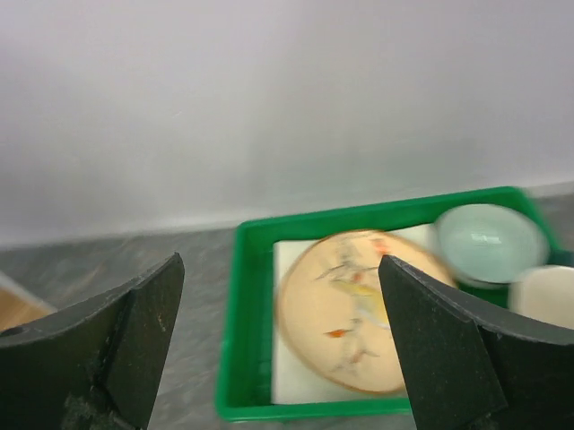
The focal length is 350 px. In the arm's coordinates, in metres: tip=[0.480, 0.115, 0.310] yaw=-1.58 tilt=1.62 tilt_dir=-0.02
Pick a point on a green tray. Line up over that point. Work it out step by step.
Green tray: at (244, 382)
Spot straight below the gripper: (336, 410)
Gap right in the image ≈ -0.101 m
Gap up in the image ≈ 0.042 m
Image right, in the arm's axes = (cos(yaw), sin(yaw)) = (cos(-1.58), sin(-1.58)) = (-0.009, -1.000)
Image up, in the arm's axes = (-sin(yaw), cos(yaw)) = (1.000, -0.009)
Move = gap right · image right + gap up · image up = -0.101 · (-0.009, -1.000) + 0.042 · (1.000, -0.009) = (0.043, 0.101) m
Target = tip + move = (0.480, 0.115) + (0.043, 0.101) = (0.523, 0.216) m
Length of the move = √(0.043² + 0.101²) = 0.110 m
Lined up to begin with (within 0.02 m)? 0.110 ≥ 0.02, so no
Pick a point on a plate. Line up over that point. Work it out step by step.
Plate: at (332, 317)
Spot straight below the gripper: (336, 410)
Gap right in the image ≈ 0.003 m
Gap up in the image ≈ 0.107 m
Image right, in the arm's axes = (cos(yaw), sin(yaw)) = (cos(-1.58), sin(-1.58)) = (-0.009, -1.000)
Image up, in the arm's axes = (-sin(yaw), cos(yaw)) = (1.000, -0.009)
Move = gap right · image right + gap up · image up = 0.003 · (-0.009, -1.000) + 0.107 · (1.000, -0.009) = (0.107, -0.004) m
Target = tip + move = (0.480, 0.115) + (0.107, -0.004) = (0.587, 0.111) m
Length of the move = √(0.107² + (-0.004)²) = 0.107 m
Lined up to begin with (within 0.02 m)? 0.107 ≥ 0.02, so no
